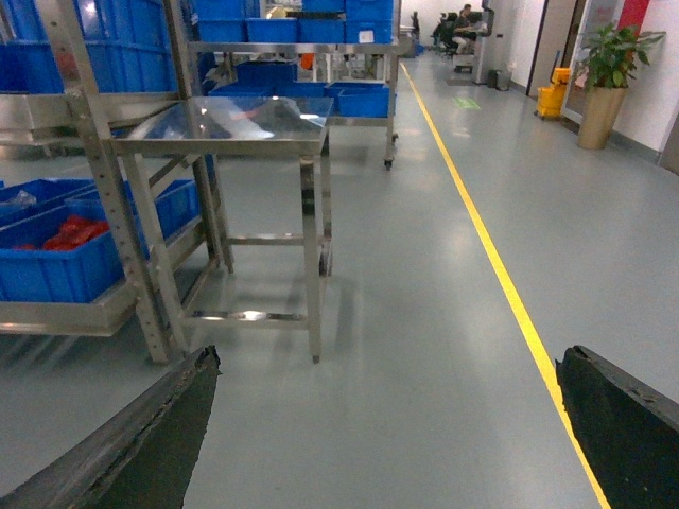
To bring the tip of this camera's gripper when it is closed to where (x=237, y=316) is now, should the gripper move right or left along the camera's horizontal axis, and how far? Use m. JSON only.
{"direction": "left", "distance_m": 0.370}

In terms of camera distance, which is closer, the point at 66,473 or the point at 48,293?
the point at 66,473

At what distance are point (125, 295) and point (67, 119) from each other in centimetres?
51.7

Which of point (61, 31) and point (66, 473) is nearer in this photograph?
point (66, 473)

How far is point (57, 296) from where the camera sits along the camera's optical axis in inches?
46.81

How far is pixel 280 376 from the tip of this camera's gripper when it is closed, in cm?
139.9

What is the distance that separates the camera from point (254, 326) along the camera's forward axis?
140.0 cm

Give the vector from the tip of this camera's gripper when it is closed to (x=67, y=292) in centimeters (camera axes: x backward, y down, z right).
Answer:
(-107.9, 5.6, -78.4)

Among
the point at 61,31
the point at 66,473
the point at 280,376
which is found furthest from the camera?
the point at 280,376

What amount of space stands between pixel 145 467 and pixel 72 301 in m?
1.34

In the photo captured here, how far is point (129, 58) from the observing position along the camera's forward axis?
4.451 feet

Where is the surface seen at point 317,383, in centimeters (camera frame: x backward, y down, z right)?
(-141.0, 39.6, -9.5)

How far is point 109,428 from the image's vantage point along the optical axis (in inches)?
2.86

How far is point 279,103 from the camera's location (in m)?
1.51

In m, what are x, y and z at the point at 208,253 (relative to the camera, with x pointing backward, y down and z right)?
(-1.972, -0.045, -0.638)

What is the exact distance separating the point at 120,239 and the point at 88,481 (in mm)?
1294

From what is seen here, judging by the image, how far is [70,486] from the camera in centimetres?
6.0

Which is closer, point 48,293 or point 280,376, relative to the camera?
point 48,293

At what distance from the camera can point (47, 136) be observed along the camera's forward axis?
963 millimetres

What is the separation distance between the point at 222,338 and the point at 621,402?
1.62 metres

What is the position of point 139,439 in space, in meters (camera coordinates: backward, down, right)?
(-0.069, 0.029, -0.034)

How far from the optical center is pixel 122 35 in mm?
1318

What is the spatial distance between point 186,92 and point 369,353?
1.19 metres

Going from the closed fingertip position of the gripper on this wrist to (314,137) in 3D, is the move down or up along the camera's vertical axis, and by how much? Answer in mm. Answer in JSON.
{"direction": "up", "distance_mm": 351}

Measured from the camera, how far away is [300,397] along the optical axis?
136.0 centimetres

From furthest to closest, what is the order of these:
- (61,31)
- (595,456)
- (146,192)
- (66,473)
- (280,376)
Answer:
1. (280,376)
2. (146,192)
3. (61,31)
4. (595,456)
5. (66,473)

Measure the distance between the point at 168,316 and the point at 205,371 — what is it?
1.44 m
